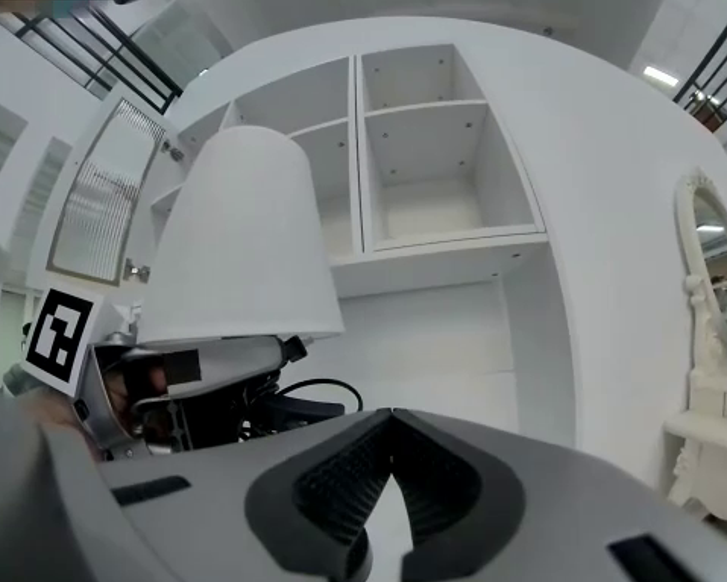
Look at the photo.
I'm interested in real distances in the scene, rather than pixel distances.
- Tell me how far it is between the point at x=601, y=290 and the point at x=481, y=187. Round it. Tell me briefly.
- About 45 centimetres, straight-line.
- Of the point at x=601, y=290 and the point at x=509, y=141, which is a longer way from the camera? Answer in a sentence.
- The point at x=601, y=290 is the farther one.
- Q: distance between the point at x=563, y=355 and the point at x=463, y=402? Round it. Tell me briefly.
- Around 28 centimetres, point to point.
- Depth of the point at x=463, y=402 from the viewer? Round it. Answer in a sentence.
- It's about 49 centimetres away.
